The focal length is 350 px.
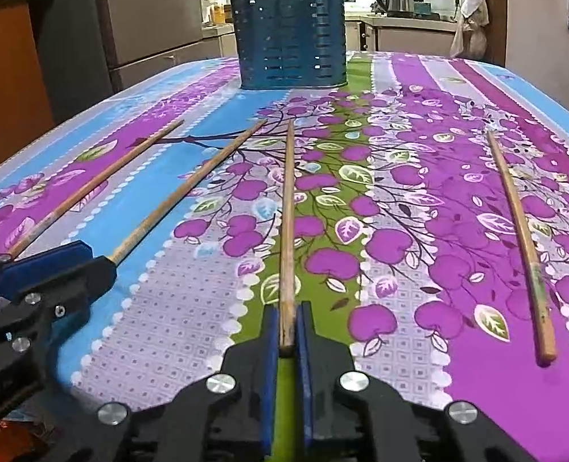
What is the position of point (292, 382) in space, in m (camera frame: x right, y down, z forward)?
(0.003, 0.050, 0.108)

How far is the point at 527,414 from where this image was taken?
3.37 inches

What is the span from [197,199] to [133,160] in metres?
0.12

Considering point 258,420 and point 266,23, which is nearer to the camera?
point 258,420

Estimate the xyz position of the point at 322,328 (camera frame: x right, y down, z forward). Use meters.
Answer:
(0.015, 0.038, 0.131)

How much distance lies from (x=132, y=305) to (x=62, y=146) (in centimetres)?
34.4

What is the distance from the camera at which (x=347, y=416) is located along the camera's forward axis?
0.07m

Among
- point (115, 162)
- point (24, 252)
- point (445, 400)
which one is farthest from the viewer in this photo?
point (115, 162)

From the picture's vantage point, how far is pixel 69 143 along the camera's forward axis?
14.90 inches

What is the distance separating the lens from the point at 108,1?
74.5 cm

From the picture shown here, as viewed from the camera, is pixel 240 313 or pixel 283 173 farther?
pixel 283 173

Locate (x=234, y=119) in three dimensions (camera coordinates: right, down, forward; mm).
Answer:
(-52, -116, 347)

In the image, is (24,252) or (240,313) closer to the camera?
(240,313)

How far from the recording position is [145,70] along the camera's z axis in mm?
975

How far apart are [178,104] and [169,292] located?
349 millimetres

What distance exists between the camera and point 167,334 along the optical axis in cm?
13.3

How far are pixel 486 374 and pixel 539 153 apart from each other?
0.24 meters

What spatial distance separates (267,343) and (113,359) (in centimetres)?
7.1

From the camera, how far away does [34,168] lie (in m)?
0.33

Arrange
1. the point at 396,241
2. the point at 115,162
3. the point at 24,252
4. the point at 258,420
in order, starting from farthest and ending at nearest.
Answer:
1. the point at 115,162
2. the point at 24,252
3. the point at 396,241
4. the point at 258,420

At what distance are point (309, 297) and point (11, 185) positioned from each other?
360 millimetres

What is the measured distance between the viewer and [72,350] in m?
0.13

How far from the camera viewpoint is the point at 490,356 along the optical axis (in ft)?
0.35
